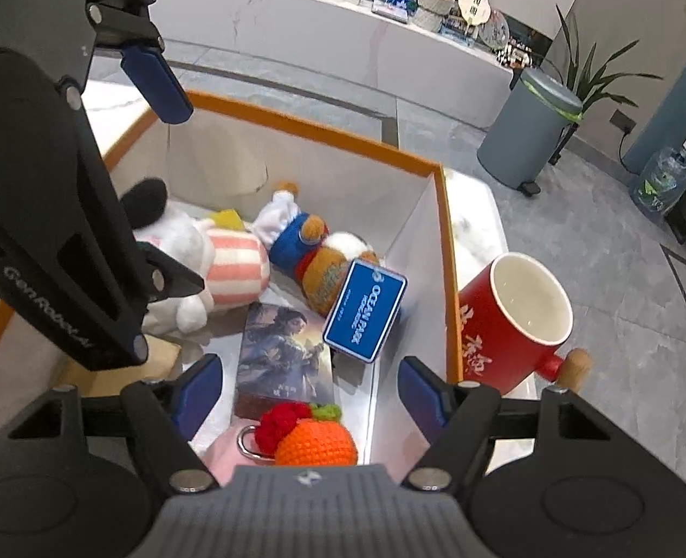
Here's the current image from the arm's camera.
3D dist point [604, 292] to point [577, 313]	227 millimeters
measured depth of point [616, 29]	1263 millimeters
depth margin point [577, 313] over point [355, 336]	834 millimeters
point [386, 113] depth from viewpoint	1389 millimeters
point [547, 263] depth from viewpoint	1154 millimeters
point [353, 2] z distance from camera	1286 millimeters
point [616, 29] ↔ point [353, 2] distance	1216 millimeters
